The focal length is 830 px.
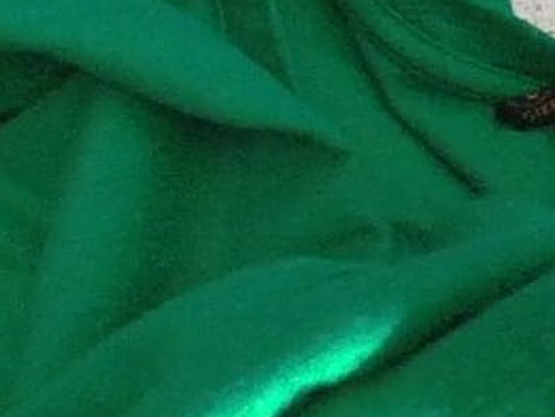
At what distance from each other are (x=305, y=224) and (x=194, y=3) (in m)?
0.080

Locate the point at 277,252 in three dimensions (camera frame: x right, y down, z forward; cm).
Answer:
(0.0, 0.9, 17.1)

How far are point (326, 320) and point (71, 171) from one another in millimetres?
102

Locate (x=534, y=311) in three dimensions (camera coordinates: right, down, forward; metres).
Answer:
(0.021, 0.008, 0.065)

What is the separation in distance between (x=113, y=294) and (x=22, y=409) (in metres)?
0.044

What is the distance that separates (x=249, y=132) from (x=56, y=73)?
0.046 meters

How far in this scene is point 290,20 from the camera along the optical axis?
223 millimetres

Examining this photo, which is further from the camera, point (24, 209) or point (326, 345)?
point (24, 209)

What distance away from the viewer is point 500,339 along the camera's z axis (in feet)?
0.219

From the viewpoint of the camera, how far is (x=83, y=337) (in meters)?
0.158

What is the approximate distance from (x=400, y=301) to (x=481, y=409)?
0.046 feet

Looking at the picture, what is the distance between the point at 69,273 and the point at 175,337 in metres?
0.057

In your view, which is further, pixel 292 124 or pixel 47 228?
pixel 47 228

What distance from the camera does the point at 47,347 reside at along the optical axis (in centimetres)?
15.9

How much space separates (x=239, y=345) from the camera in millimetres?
90

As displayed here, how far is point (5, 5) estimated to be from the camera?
16.3 centimetres

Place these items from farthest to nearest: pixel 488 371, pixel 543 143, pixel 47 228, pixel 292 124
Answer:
pixel 543 143 → pixel 47 228 → pixel 292 124 → pixel 488 371

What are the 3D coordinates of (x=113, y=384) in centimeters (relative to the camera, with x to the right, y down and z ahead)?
(-2.2, 2.4, 11.5)

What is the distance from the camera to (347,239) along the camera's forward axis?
0.171m

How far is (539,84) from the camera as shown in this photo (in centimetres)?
21.2

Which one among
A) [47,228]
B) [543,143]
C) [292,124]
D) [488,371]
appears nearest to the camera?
[488,371]

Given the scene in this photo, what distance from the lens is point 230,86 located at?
0.165 metres
